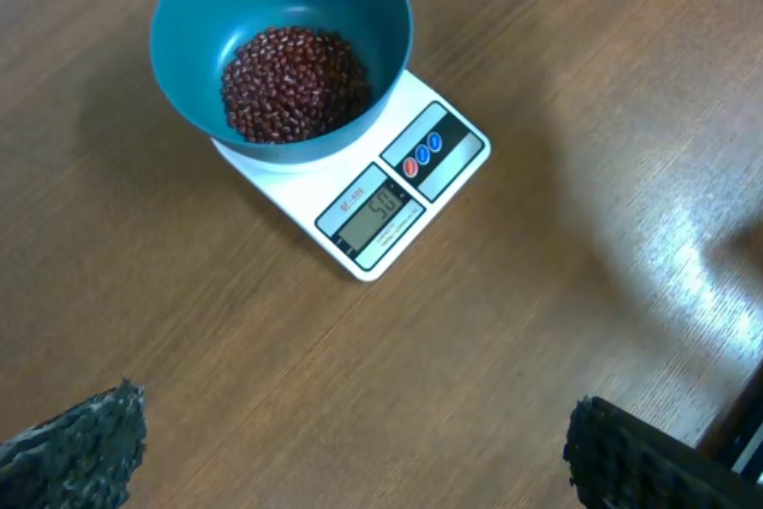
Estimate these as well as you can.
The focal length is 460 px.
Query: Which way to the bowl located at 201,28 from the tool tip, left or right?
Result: Left
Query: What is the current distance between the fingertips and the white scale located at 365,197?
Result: 27 cm
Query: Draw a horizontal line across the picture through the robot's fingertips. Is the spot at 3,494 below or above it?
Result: Below
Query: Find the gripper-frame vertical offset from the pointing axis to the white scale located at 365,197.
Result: Down by 4 cm
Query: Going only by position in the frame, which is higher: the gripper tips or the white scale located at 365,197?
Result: The white scale located at 365,197
